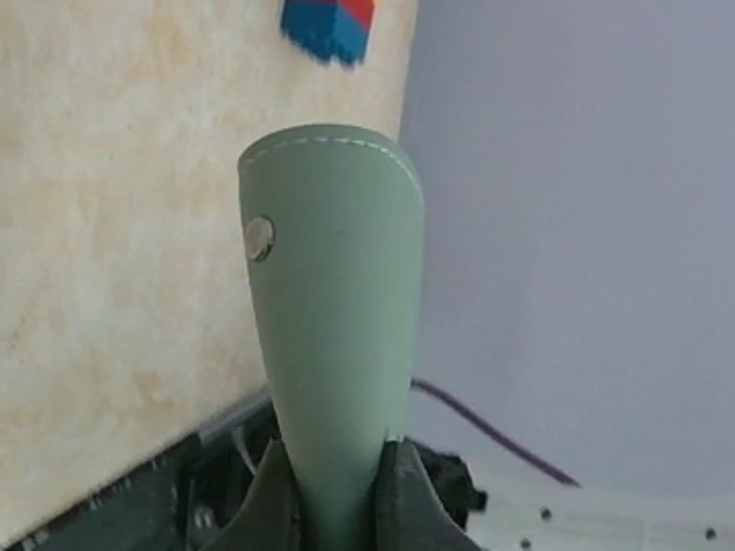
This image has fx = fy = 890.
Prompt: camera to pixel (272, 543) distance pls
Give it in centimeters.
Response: I'd estimate 10 cm.

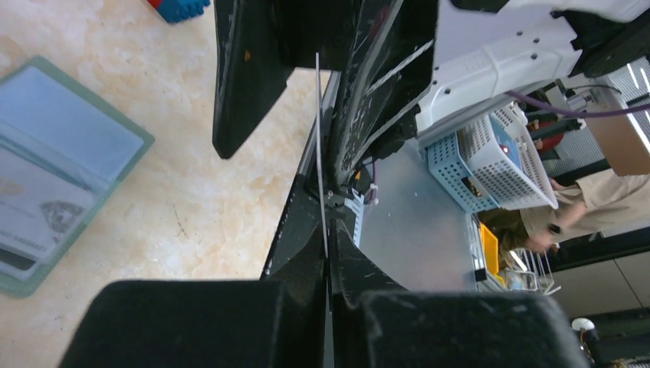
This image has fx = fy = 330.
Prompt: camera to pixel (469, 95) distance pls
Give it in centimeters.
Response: I'd estimate 41 cm.

